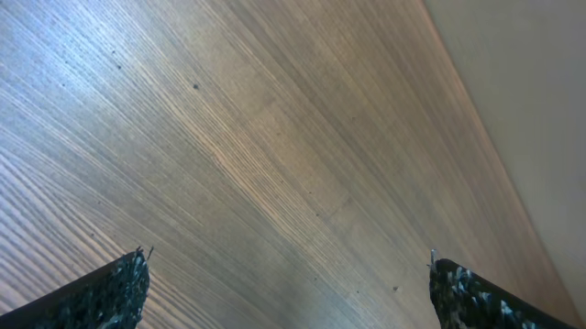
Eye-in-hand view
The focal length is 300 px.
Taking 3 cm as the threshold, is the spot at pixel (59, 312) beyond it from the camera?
Yes
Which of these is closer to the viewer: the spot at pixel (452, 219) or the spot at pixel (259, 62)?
The spot at pixel (259, 62)
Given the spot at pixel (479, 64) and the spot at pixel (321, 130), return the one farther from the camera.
The spot at pixel (479, 64)
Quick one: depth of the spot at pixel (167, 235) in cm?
30.5 cm
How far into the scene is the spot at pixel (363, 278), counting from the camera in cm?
42.0 cm
